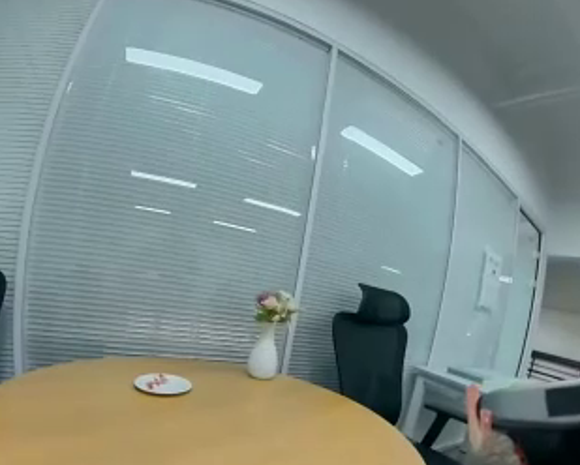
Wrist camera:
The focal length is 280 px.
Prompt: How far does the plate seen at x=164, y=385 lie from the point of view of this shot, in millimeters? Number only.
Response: 602

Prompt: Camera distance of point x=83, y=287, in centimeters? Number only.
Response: 84.7

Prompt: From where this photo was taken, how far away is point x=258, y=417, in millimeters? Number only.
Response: 538

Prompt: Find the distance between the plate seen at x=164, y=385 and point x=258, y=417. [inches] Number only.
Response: 10.5

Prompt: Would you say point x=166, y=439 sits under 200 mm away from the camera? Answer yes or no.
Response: no

